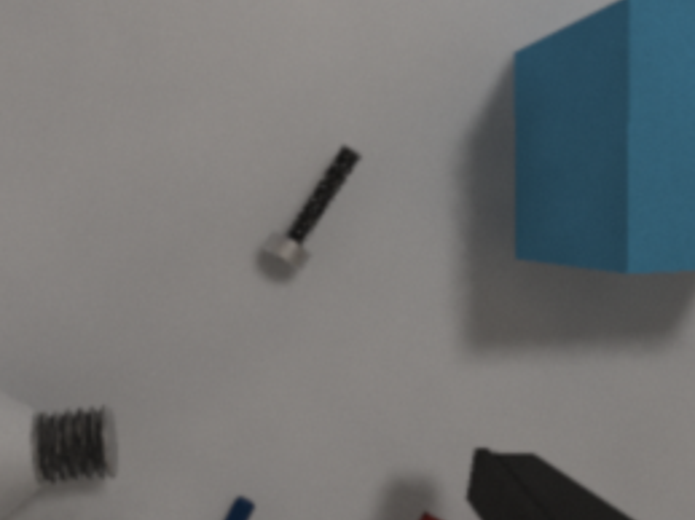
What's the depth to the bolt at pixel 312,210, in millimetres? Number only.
131
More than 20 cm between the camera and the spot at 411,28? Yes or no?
no
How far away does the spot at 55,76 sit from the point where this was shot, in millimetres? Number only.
127
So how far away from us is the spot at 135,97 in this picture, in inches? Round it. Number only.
5
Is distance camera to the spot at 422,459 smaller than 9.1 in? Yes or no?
yes
